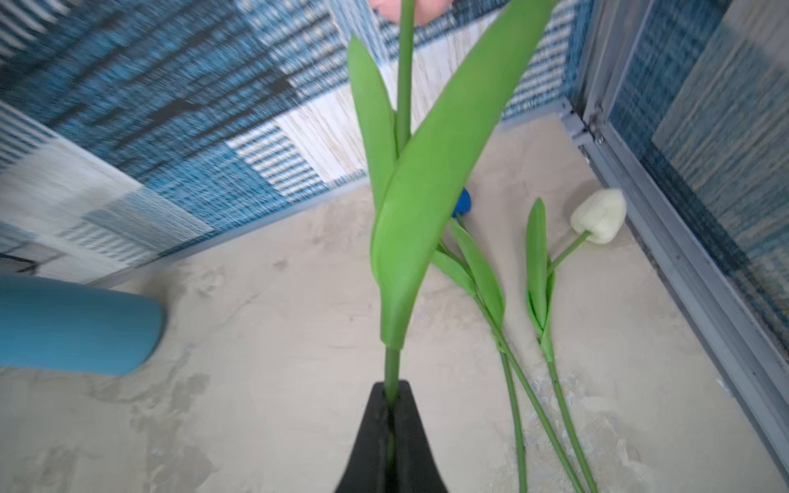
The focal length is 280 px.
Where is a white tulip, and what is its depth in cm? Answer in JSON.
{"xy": [598, 216], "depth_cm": 23.0}
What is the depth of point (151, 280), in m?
0.456
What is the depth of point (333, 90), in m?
0.304
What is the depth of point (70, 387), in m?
0.422
